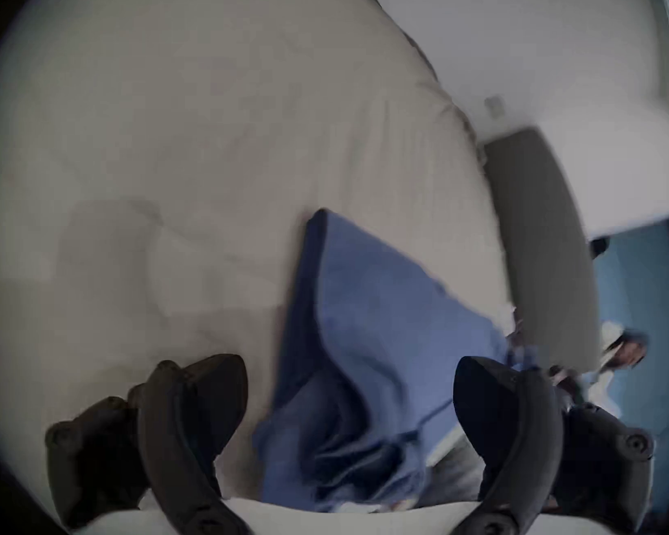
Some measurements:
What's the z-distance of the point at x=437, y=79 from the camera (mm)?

Roughly 882 mm.

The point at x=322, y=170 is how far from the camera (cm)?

Approximately 15.1 cm.

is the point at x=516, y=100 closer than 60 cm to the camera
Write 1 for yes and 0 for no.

0

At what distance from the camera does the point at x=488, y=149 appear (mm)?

It's roughly 1206 mm from the lens.

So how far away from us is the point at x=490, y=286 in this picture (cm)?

The camera is 54.6 cm from the point at x=490, y=286.

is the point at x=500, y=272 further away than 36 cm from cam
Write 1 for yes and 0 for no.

1

